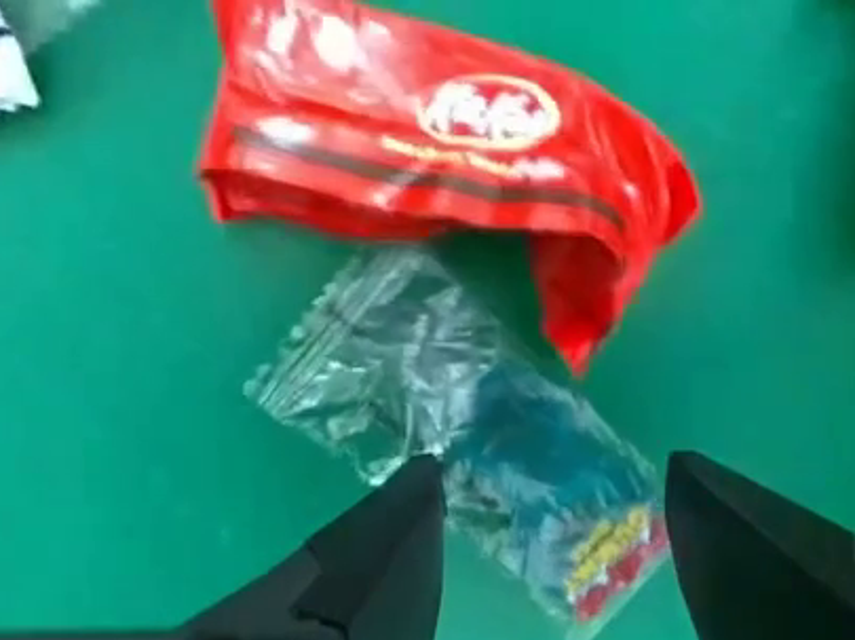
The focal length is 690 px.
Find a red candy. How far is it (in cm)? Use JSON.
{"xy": [400, 134], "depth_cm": 9.5}
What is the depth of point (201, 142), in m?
0.109
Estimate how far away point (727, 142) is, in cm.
11.8
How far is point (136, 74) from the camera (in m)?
0.106
